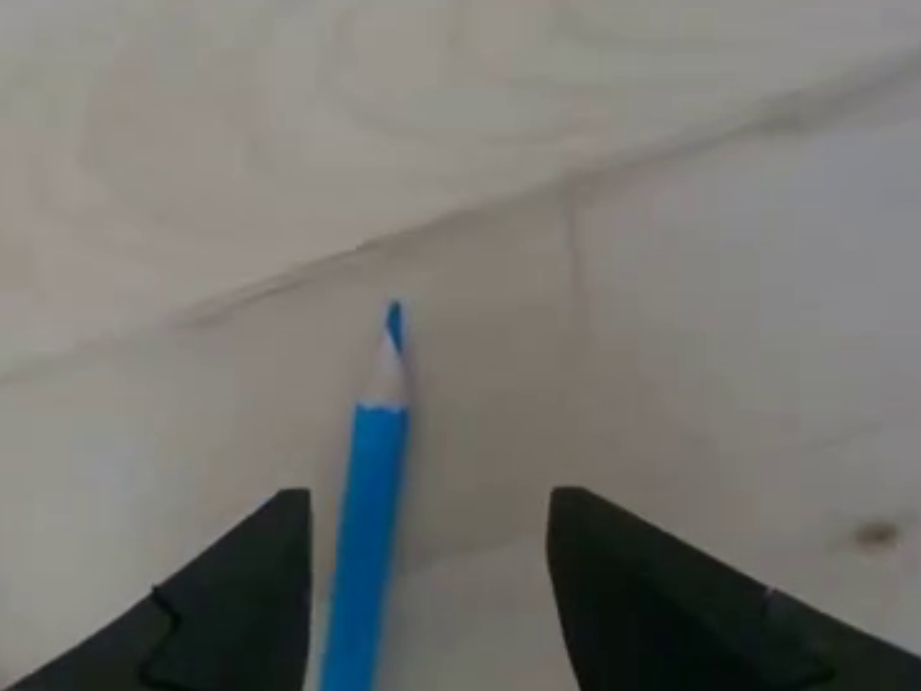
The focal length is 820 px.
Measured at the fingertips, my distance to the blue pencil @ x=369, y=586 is 2 cm.
